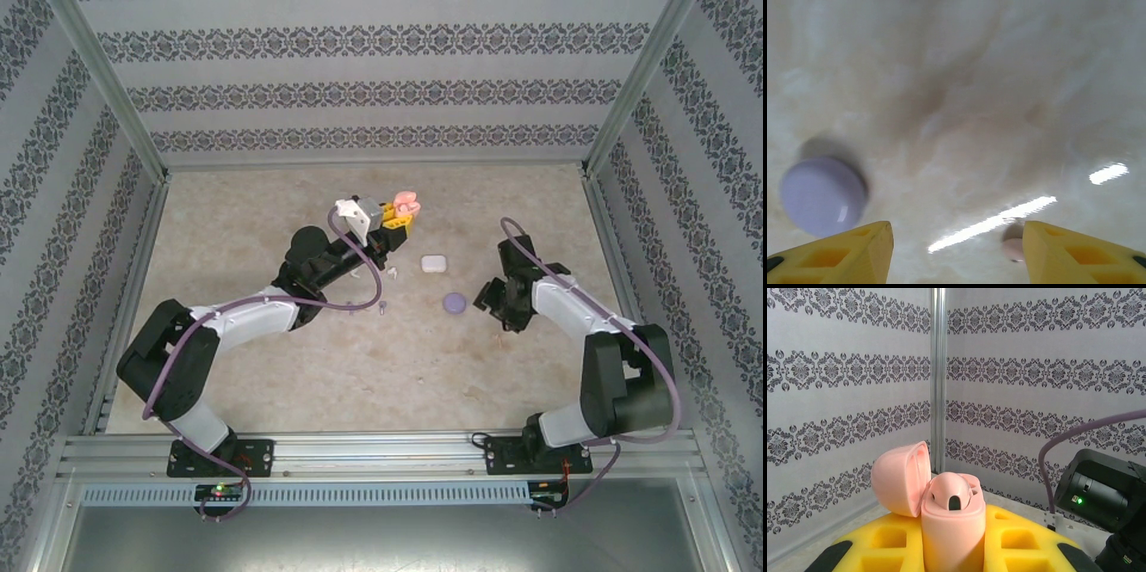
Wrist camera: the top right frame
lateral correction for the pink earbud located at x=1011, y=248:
right
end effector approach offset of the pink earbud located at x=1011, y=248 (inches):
0.9
